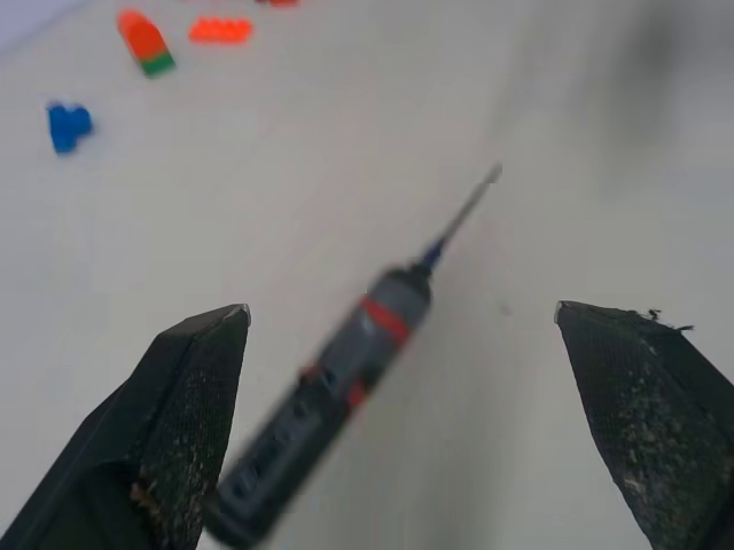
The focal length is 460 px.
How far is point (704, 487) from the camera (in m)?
0.059
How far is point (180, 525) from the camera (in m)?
0.066
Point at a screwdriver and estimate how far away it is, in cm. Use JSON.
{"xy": [254, 495], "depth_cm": 11.9}
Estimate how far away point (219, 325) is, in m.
0.084
